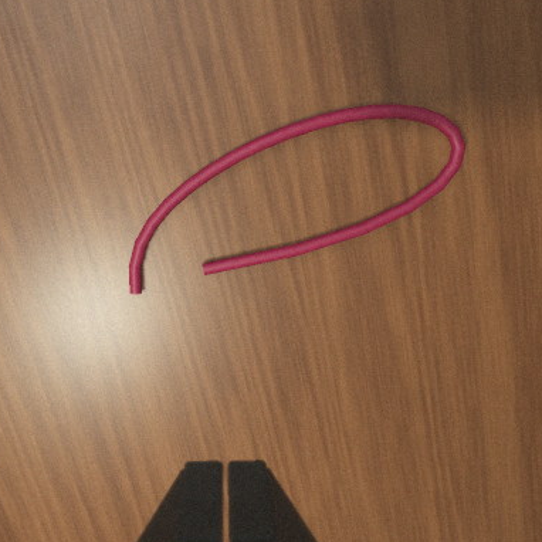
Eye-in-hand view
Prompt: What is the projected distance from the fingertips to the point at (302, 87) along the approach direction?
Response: 17.9 centimeters

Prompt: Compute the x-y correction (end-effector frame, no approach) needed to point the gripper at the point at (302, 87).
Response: right: 3.8 centimeters / up: 9.0 centimeters

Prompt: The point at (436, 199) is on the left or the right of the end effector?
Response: right

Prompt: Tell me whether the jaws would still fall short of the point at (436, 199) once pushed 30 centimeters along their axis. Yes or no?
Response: no

